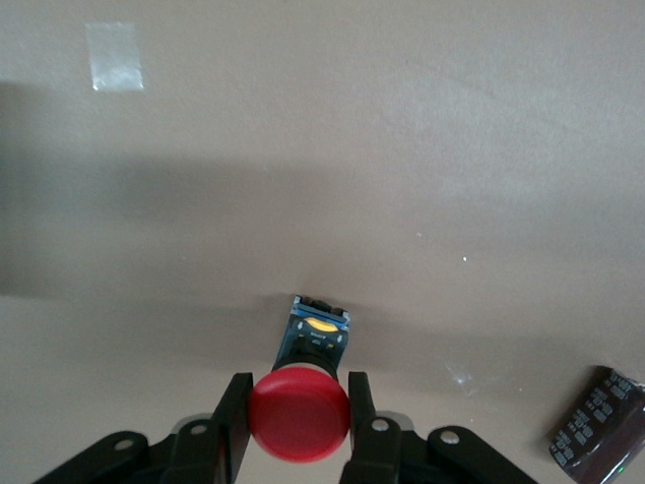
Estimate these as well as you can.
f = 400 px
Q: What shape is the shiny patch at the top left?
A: Roughly square
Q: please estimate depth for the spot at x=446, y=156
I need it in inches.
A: approx. 7.7 inches
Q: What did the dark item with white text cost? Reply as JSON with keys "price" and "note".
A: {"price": null, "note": "The price can't be told from the photo."}
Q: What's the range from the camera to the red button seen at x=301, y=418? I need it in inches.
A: approx. 5.6 inches
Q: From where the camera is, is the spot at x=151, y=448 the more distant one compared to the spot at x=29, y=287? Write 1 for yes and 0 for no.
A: 0
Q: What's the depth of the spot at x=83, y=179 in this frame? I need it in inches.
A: approx. 7.9 inches
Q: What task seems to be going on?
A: The gripper seems to be grasping a round red object on a plain surface.
